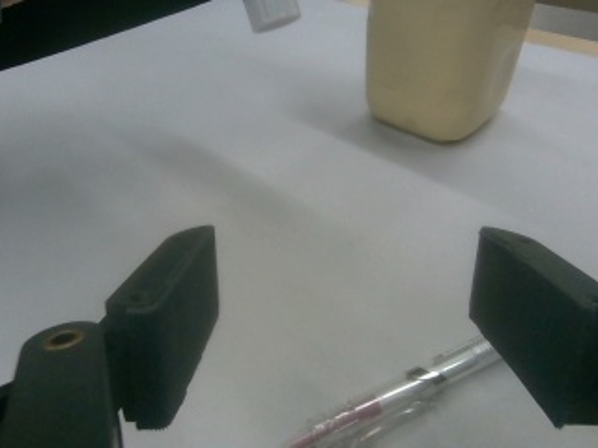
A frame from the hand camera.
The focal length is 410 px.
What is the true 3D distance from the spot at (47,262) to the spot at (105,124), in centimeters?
Somewhere around 14.8 cm.
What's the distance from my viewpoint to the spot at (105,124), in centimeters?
Around 33.2 cm.
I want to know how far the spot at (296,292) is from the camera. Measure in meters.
Its depth is about 0.200 m.
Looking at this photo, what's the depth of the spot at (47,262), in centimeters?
Close to 22.7 cm.
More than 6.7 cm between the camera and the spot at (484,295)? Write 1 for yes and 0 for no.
1
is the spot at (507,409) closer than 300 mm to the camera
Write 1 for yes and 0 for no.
1
